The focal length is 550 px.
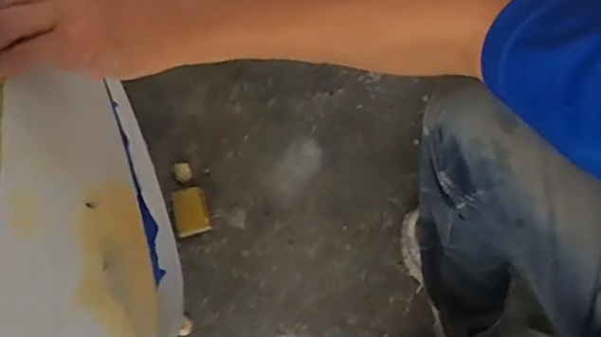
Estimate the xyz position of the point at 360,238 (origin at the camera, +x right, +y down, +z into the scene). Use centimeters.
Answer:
(10.5, 12.1, 95.6)

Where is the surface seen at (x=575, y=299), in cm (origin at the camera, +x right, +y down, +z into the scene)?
(28.8, 13.7, 57.5)

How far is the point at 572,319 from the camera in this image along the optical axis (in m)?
0.588

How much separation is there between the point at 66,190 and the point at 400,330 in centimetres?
65.5

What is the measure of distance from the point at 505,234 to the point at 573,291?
0.087 metres

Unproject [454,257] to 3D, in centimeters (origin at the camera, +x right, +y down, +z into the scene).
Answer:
(19.4, 11.1, 69.2)

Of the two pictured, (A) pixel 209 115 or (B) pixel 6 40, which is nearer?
(B) pixel 6 40

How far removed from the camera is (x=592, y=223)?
1.762 feet

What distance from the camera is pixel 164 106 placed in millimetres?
974

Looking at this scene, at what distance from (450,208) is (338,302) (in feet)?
1.208

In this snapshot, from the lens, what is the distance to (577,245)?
1.819 ft

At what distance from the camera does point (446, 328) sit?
0.787 metres

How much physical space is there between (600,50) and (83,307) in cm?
38.5

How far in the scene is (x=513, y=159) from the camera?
0.544 meters

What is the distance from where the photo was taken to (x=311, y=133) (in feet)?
3.342

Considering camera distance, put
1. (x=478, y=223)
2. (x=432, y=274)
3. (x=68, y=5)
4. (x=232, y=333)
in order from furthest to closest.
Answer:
(x=232, y=333) → (x=432, y=274) → (x=478, y=223) → (x=68, y=5)

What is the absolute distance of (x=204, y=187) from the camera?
38.03 inches

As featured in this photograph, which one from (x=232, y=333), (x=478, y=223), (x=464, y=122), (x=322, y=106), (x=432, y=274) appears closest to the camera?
(x=464, y=122)

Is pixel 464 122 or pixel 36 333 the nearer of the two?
pixel 36 333

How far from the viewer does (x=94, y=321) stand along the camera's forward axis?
0.430 metres

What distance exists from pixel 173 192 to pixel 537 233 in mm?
614

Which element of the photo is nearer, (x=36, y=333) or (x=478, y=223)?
(x=36, y=333)

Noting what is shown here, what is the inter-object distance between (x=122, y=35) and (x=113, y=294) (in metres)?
0.207
